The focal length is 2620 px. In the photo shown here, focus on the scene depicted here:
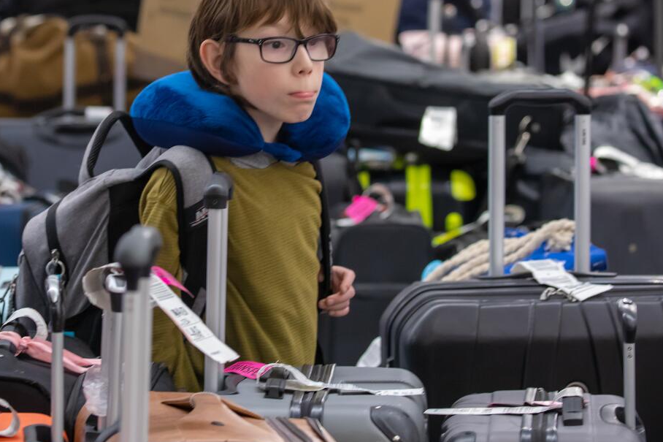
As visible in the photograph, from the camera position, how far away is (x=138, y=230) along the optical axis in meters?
3.30

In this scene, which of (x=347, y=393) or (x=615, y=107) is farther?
(x=615, y=107)

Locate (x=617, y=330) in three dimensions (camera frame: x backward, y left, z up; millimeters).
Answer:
(-5186, -565, -216)

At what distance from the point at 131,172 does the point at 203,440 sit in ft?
3.67

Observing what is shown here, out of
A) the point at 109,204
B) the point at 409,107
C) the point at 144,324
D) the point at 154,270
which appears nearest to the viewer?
the point at 144,324

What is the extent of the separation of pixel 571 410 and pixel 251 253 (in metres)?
0.68

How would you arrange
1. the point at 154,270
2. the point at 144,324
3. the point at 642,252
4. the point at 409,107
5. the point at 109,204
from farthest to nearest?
the point at 409,107 → the point at 642,252 → the point at 109,204 → the point at 154,270 → the point at 144,324

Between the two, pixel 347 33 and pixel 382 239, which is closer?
pixel 382 239

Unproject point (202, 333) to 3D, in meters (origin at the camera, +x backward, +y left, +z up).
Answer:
(-3.85, 0.19, -0.17)

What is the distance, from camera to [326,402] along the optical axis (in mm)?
4270

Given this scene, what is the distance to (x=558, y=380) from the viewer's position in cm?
522

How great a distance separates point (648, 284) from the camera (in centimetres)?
540

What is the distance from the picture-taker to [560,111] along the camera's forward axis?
891 centimetres

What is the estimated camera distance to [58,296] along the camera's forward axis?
3.73 m

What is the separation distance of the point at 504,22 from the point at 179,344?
12.0 m

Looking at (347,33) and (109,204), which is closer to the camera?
(109,204)

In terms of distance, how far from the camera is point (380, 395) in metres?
4.33

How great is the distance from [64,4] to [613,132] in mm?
3769

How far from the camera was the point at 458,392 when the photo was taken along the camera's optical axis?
520 cm

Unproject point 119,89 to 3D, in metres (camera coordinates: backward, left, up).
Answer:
(-10.76, 0.87, 0.54)

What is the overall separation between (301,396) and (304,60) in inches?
26.0

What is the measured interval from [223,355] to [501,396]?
103 cm

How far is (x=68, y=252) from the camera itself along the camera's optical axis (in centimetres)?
480
